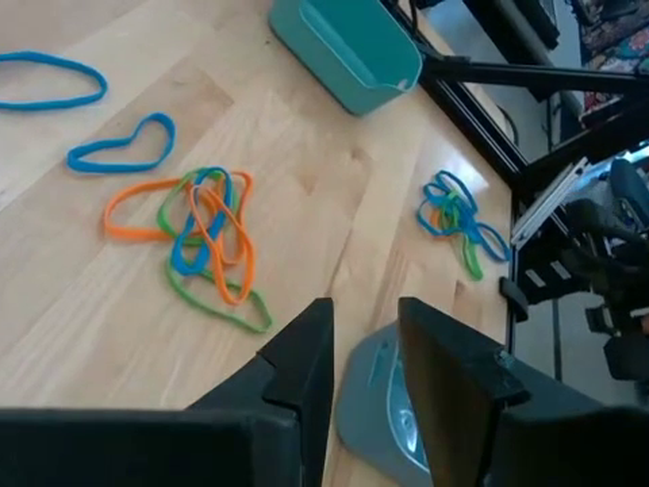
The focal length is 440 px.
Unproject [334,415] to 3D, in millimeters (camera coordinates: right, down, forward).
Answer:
(7, 117, 297)

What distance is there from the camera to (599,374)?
266.6cm

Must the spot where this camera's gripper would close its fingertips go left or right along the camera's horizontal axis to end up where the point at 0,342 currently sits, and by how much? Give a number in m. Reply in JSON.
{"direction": "left", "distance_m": 0.156}

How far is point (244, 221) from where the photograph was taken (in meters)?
0.310

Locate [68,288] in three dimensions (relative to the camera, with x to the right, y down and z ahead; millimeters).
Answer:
(-130, 23, 221)

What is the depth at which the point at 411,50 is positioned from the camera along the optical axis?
46.7cm

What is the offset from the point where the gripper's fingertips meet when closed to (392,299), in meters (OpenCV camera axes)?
(0.050, 0.029, 0.273)

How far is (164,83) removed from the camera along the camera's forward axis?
0.310 metres

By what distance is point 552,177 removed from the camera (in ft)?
2.034

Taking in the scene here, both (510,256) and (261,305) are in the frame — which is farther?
(510,256)

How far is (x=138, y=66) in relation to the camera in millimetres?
301

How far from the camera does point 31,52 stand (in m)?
0.251

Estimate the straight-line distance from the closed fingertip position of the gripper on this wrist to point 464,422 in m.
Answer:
0.043

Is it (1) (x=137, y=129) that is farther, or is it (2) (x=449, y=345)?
(1) (x=137, y=129)

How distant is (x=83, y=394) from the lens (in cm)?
20.8

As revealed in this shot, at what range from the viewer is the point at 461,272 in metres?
0.473

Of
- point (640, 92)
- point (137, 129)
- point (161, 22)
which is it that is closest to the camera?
point (137, 129)

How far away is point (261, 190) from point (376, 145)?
175mm

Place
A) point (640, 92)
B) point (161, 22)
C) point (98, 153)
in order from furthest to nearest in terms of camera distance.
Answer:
point (640, 92), point (161, 22), point (98, 153)

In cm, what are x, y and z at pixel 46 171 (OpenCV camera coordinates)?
(-15.1, -3.9, 23.6)

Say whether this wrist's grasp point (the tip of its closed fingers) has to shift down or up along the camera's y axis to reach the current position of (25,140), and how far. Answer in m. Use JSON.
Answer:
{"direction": "up", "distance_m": 0.076}

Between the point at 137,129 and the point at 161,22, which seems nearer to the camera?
the point at 137,129

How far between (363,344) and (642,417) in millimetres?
293

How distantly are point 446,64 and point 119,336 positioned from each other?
0.508 meters

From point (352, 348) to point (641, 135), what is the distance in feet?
1.575

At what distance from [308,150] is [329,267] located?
10.8 cm
